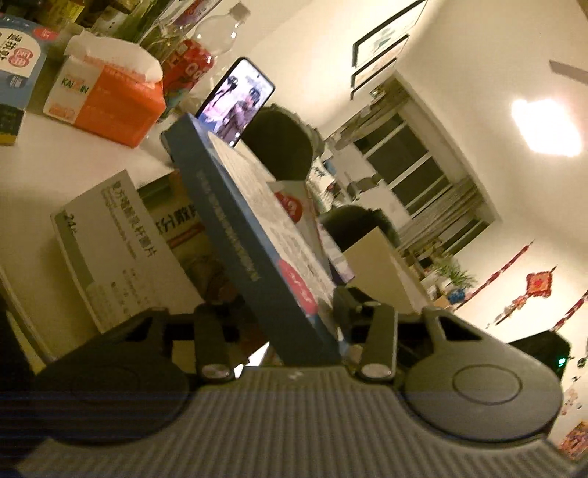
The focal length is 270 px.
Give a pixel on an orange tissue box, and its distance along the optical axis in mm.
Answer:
[107,99], 187 mm

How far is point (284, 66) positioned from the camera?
43.14 inches

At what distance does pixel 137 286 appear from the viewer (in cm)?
11.9

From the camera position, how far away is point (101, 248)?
0.118m

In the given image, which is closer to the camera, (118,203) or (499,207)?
(118,203)

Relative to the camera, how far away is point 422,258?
4.601 metres

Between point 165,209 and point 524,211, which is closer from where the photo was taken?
point 165,209

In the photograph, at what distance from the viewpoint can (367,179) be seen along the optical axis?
15.113 feet

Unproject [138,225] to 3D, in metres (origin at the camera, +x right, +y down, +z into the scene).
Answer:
(-0.085, -0.001, 0.130)

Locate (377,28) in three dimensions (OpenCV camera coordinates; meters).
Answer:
(0.501, -1.214, 1.302)

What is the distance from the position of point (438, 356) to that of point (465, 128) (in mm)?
4001

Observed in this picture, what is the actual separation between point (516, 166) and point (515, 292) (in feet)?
5.033

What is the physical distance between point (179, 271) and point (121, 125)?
0.624ft

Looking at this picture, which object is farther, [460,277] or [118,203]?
[460,277]

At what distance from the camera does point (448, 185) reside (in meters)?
4.458

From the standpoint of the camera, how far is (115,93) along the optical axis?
189 millimetres

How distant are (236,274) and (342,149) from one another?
4.864 metres

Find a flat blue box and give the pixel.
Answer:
[254,235]

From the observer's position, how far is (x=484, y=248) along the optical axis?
3.414 metres
